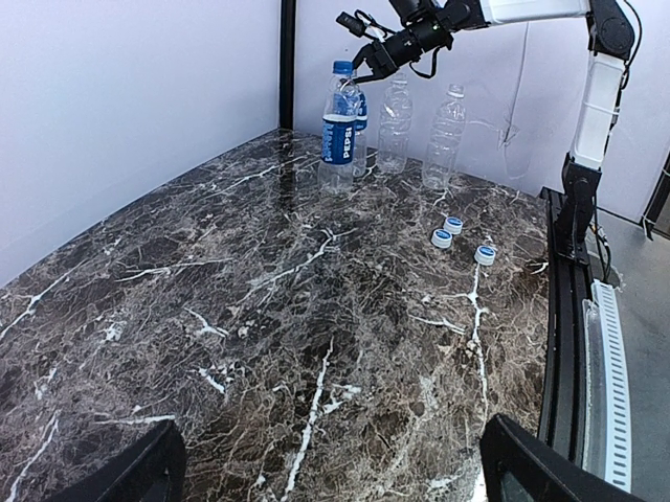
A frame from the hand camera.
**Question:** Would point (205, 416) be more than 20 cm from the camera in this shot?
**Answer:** yes

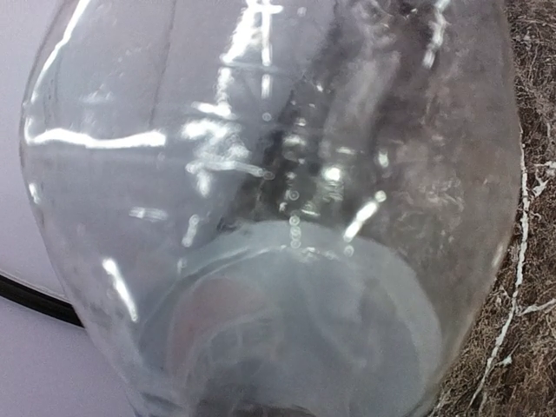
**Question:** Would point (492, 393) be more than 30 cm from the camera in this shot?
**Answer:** no

